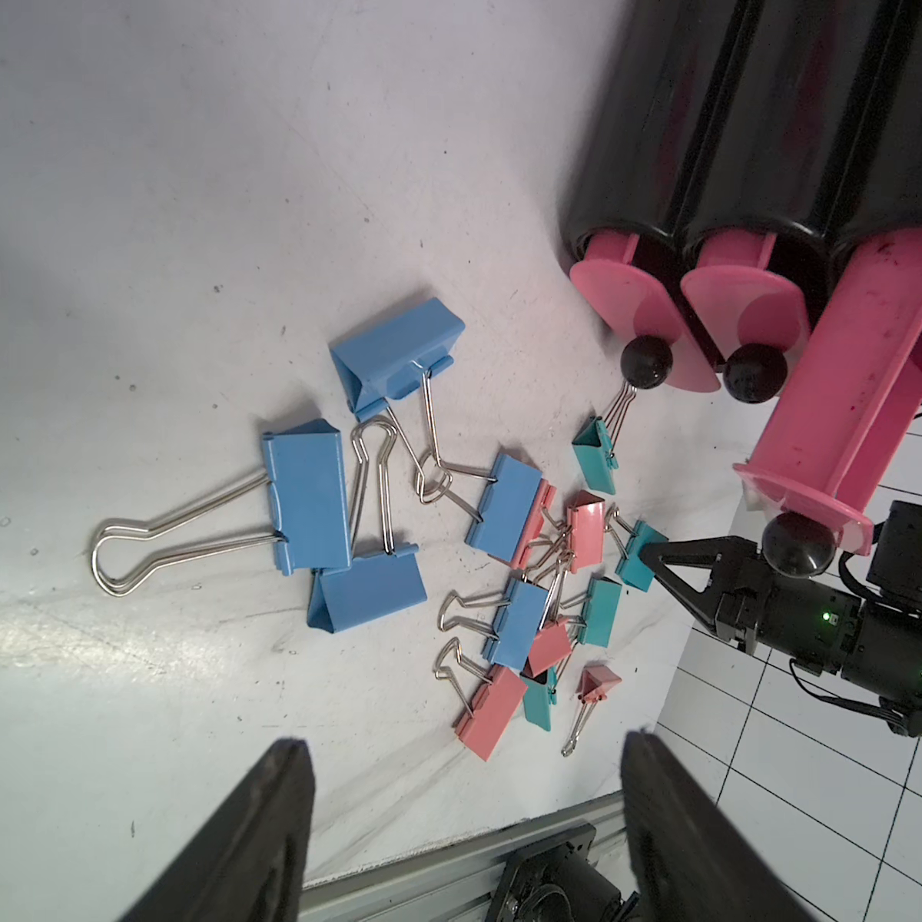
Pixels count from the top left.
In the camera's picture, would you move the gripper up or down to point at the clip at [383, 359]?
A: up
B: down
A
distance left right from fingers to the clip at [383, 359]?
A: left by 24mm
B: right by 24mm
A
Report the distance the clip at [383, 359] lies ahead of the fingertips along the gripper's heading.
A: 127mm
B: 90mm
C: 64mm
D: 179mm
A
